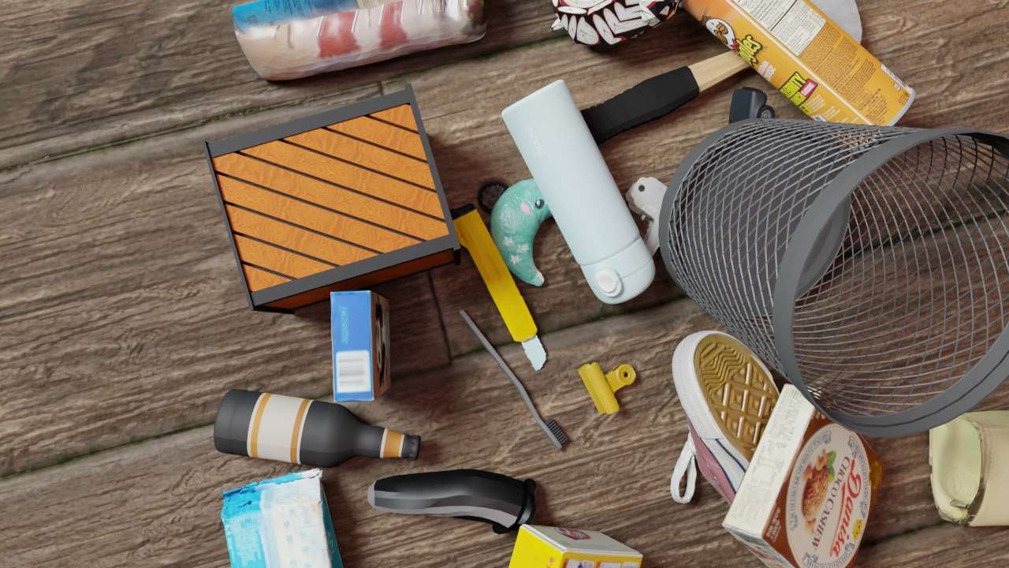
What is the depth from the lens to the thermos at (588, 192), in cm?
67.1
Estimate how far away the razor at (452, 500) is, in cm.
68.0
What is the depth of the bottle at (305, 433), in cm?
67.0
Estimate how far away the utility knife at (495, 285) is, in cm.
69.9
